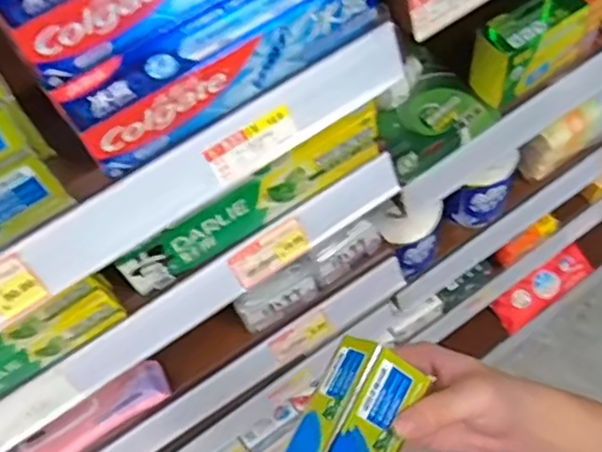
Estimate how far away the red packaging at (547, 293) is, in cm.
161.6
